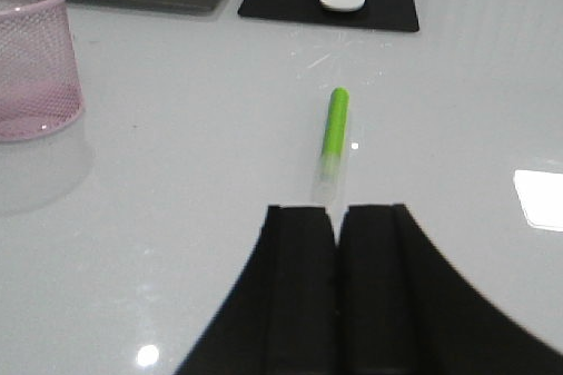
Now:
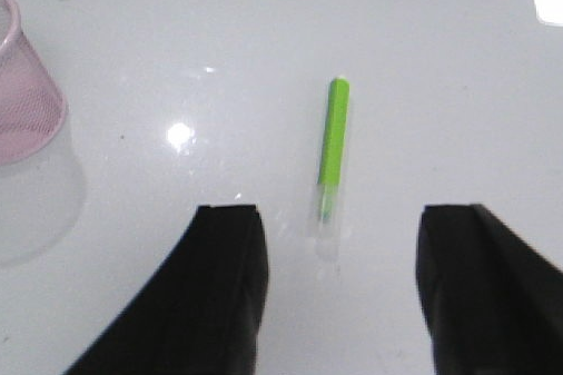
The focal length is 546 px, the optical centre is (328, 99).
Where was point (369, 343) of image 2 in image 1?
hidden
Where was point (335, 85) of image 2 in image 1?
[337, 92]
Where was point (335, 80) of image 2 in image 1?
[337, 89]
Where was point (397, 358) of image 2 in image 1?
hidden
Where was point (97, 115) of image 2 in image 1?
[112, 113]
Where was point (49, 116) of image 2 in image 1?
[69, 102]
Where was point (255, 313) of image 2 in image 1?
on the gripper
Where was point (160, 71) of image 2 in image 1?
[174, 88]
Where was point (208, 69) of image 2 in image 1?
[218, 88]
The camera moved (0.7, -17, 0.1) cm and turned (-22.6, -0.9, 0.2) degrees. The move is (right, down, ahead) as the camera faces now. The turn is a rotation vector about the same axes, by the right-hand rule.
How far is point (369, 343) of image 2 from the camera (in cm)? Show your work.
Match in image 1: hidden, so can't triangulate
Depth by eye ≈ 33.4 cm
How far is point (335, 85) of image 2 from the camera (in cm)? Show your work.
Match in image 1: (337, 92)
Lens distortion: small
Without the rotation = (337, 92) rotated by (22.6, 0.9, -0.2) degrees = (346, -137)
Parallax in y = -137 - 85 = -222 px
Pixels from centre = -137 - 99 = -236 px
Depth = (focal length * move down - pixels from centre * move ahead) / parallax = (546 * (-17) - (-236) * 0.1) / (-222) = (-9282 - (-23.6)) / (-222) = -9258.4 / (-222) = 41.7 cm
